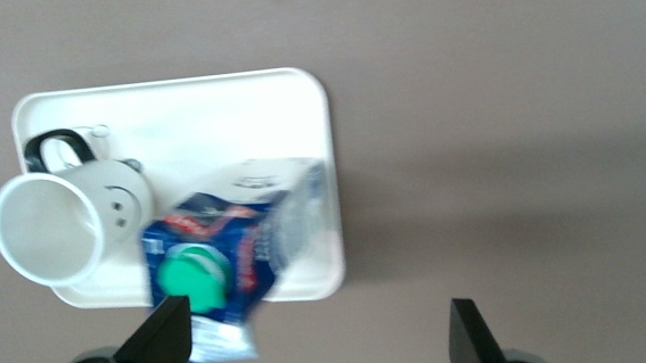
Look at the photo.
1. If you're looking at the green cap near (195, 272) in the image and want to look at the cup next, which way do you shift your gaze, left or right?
left
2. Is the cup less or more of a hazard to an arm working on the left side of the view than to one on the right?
more
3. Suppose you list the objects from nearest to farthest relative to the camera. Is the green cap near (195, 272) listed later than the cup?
no
